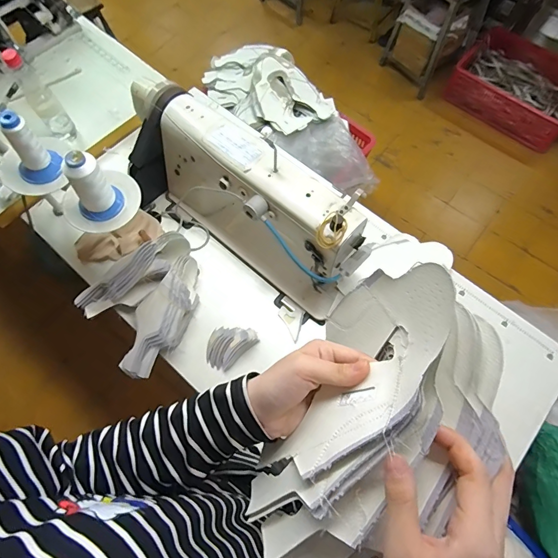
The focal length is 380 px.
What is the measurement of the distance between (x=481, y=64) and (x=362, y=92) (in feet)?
1.816

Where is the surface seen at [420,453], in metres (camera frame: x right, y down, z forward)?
(0.092, 0.114, 0.246)

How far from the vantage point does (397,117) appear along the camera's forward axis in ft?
5.562

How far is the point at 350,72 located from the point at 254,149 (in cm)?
153.6

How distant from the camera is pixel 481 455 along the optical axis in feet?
0.826

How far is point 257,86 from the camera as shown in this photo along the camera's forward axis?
3.554 feet

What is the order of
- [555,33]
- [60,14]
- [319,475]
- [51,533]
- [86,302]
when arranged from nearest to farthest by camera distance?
1. [51,533]
2. [319,475]
3. [86,302]
4. [60,14]
5. [555,33]

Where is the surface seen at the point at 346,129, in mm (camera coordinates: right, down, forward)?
(203, -453, 1143)

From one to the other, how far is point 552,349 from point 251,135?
0.707 meters

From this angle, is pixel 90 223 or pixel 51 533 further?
pixel 90 223

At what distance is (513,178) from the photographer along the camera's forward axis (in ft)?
5.654

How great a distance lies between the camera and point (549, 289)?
1.547 m

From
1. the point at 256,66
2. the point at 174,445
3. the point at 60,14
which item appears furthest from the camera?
the point at 256,66

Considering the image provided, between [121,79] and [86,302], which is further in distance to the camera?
[121,79]

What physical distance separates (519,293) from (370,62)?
1.310 m

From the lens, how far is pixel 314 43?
192.9 cm

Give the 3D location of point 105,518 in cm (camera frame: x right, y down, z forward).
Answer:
(-10.6, 14.7, 23.2)

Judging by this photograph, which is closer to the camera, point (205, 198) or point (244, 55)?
point (205, 198)

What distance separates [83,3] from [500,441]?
1577 millimetres

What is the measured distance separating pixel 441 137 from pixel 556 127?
0.532 meters

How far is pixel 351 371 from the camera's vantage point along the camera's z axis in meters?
0.308

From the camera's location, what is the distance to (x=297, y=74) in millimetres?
1118

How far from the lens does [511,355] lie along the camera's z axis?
2.429 feet
